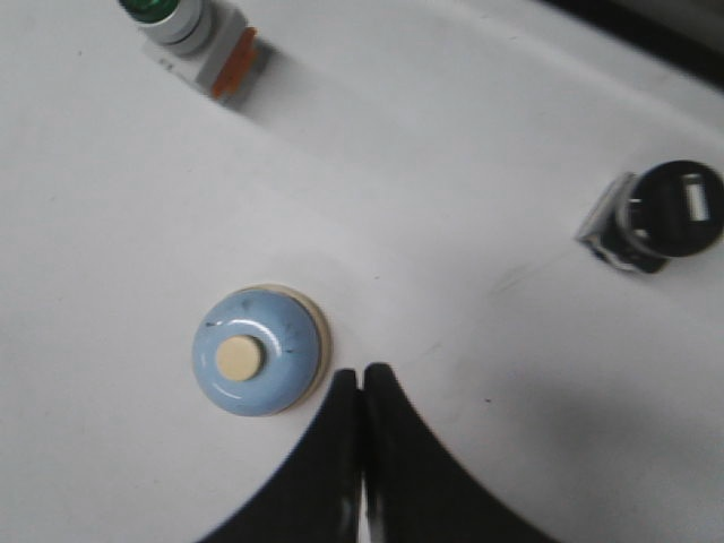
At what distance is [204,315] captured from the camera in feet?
0.932

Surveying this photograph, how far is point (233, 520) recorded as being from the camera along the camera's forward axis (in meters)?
0.065

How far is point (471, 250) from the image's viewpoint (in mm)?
270

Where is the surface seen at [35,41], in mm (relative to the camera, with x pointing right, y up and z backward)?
(-172, 116, -299)

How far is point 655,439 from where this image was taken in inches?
10.12

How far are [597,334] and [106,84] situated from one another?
27.6cm

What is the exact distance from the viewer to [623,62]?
264 millimetres

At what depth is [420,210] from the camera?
27.4 cm

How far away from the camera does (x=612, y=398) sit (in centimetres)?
26.0

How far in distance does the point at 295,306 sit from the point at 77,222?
0.130 metres

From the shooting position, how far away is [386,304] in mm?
274

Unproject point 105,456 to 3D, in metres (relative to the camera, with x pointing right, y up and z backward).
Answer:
(-0.128, -0.101, -0.285)

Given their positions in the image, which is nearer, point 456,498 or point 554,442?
point 456,498

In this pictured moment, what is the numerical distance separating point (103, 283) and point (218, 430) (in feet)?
0.316

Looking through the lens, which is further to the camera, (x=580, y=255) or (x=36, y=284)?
(x=36, y=284)

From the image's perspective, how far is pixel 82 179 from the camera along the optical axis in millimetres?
294

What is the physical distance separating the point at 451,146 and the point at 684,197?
0.109 metres

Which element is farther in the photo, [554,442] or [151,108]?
[151,108]

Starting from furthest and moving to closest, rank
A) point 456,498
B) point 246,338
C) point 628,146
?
point 628,146, point 246,338, point 456,498

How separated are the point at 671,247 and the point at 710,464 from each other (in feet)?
0.399

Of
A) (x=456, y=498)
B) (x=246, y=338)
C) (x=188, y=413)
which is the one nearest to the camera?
(x=456, y=498)

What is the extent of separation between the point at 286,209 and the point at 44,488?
0.621 feet

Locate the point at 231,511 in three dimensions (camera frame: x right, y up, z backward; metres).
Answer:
(-0.063, -0.125, -0.277)
